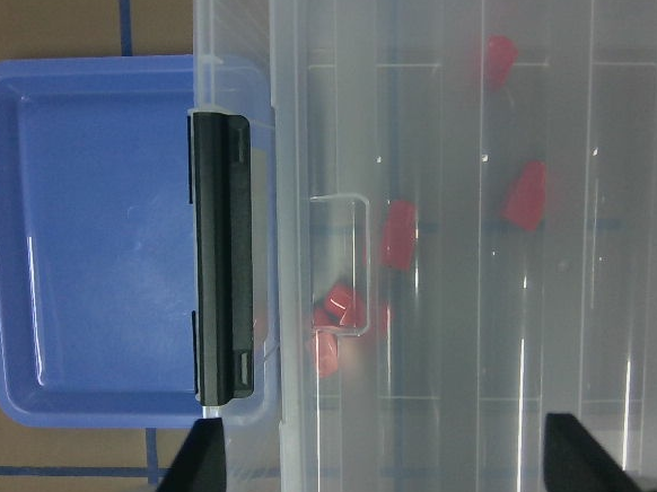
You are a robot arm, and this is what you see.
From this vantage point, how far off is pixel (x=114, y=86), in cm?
47.9 centimetres
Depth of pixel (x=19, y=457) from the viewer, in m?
0.550 metres
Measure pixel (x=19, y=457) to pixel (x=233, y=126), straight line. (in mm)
470 millimetres
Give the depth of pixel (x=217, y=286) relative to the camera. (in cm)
28.0 centimetres
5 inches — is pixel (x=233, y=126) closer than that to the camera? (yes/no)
No
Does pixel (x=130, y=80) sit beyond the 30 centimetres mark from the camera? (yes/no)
Yes
